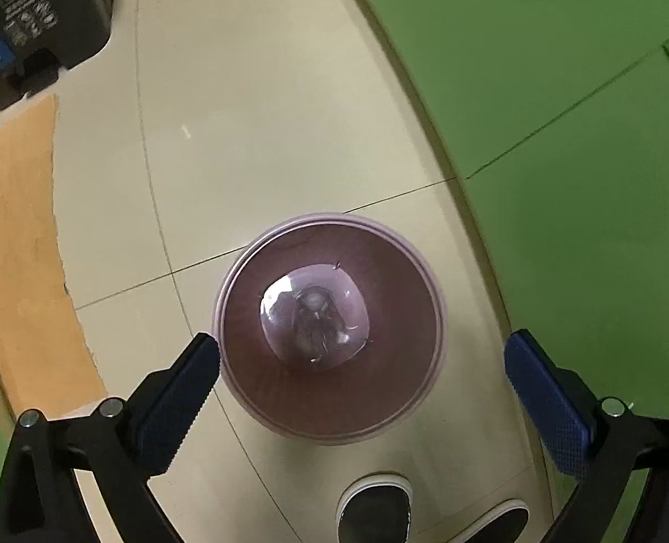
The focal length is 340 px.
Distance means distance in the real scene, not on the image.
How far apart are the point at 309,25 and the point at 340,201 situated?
36.8cm

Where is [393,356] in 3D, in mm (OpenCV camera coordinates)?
(67, 99, 384)

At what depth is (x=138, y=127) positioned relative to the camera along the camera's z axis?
477 mm

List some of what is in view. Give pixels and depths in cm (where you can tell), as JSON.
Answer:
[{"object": "round purple waste bin", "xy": [410, 358], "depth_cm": 34.7}, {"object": "orange mat", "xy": [20, 258]}]

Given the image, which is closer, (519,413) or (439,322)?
(439,322)

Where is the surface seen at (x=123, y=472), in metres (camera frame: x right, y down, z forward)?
(-0.045, 0.043, 0.052)

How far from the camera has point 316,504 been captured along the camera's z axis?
46.8 cm

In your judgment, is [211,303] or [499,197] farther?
[211,303]

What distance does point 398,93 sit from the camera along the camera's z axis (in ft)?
1.781

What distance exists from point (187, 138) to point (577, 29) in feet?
1.791

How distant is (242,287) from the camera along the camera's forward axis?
323mm

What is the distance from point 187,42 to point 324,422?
66.3 cm

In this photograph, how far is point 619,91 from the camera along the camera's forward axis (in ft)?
0.595

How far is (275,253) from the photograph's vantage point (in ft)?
1.140

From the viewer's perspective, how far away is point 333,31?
53.8 centimetres

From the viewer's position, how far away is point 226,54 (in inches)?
19.94

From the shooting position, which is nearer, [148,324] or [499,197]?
[499,197]

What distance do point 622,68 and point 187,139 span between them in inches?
22.74
